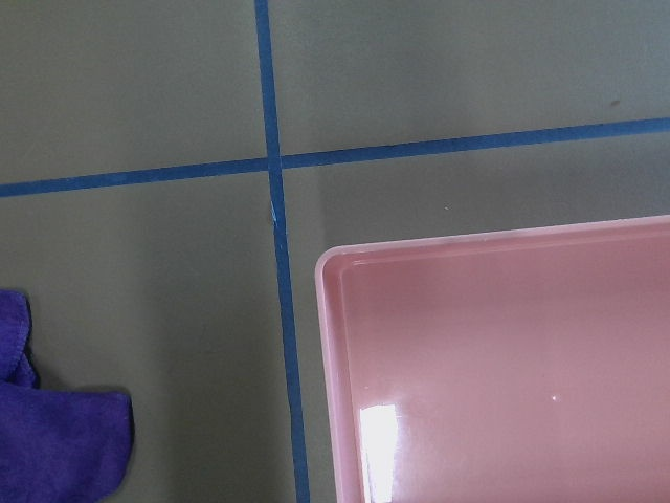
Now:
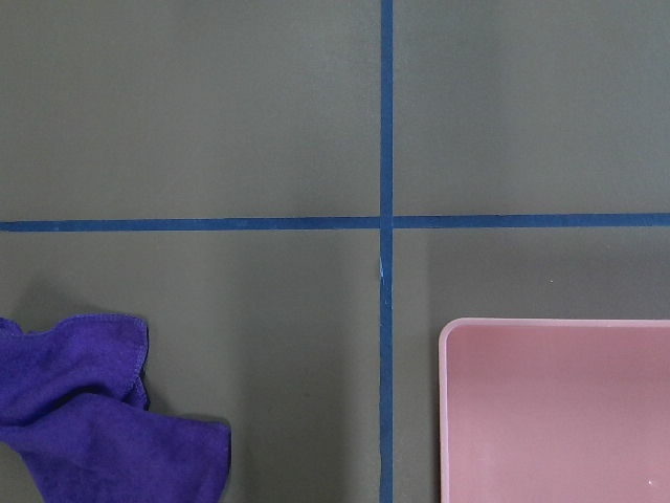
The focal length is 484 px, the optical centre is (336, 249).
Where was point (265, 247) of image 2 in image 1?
[147, 201]
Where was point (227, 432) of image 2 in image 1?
[126, 400]
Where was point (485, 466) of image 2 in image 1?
[394, 402]
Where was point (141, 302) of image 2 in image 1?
[18, 274]
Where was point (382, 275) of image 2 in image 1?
[275, 219]
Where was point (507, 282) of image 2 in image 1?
[402, 214]
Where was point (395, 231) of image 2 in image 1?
[284, 171]
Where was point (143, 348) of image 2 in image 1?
[26, 323]
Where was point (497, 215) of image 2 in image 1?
[388, 145]
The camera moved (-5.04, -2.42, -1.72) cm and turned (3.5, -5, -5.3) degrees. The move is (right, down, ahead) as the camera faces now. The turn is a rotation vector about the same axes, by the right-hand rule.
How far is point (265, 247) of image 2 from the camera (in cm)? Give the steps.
Match in image 1: (147, 201)
Lens distortion: small
With the camera's turn undone = (147, 201) rotated by (-3.5, 5, 5.3) degrees = (199, 217)
Disparity in x = 199 - 265 = -66 px
Pixels from centre = 199 - 336 = -137 px
Depth = (focal length * move right - pixels from centre * move ahead) / disparity = (484 * (-5.04) - (-137) * (-1.72)) / (-66) = (-2439.36 - 235.64) / (-66) = -2675 / (-66) = 40.5 cm
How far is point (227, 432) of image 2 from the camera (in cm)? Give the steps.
Match in image 1: (126, 400)
Lens distortion: small
With the camera's turn undone = (126, 400) rotated by (-3.5, 5, 5.3) degrees = (157, 409)
Disparity in x = 157 - 227 = -70 px
Pixels from centre = 157 - 336 = -179 px
Depth = (focal length * move right - pixels from centre * move ahead) / disparity = (484 * (-5.04) - (-179) * (-1.72)) / (-70) = (-2439.36 - 307.88) / (-70) = -2747.24 / (-70) = 39.2 cm
